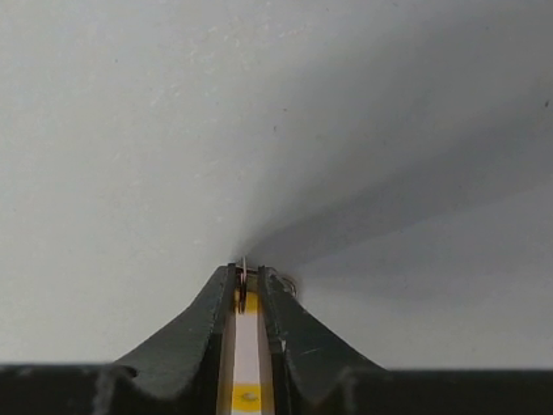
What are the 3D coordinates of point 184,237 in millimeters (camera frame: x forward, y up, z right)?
(154, -9, -28)

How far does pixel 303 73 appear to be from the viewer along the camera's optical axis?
0.434 ft

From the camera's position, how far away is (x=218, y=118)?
5.49 inches

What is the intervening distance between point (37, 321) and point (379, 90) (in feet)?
0.45

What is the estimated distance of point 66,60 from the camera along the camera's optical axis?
138 mm

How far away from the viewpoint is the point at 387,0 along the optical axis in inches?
4.88

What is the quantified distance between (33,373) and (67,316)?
151 millimetres

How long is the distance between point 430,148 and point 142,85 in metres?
0.08

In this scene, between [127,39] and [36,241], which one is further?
[36,241]

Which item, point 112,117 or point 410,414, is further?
point 112,117

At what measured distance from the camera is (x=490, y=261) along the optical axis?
14.6 centimetres

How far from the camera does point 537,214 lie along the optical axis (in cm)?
13.9

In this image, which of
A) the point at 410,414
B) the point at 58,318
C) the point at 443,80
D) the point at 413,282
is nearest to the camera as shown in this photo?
the point at 410,414

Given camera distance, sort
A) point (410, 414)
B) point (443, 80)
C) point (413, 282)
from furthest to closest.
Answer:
point (413, 282), point (443, 80), point (410, 414)

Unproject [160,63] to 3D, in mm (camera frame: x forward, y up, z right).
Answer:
(135, 38, -31)

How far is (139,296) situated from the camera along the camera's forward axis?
16.5cm

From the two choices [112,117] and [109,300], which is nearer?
[112,117]

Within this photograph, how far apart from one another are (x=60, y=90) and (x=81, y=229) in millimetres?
43

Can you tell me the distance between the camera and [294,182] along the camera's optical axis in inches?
5.65

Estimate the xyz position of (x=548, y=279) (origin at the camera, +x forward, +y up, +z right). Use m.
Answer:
(0.146, -0.020, 0.076)

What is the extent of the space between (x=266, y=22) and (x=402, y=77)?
0.04m

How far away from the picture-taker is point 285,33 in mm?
129

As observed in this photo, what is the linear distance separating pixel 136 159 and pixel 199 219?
2.5cm
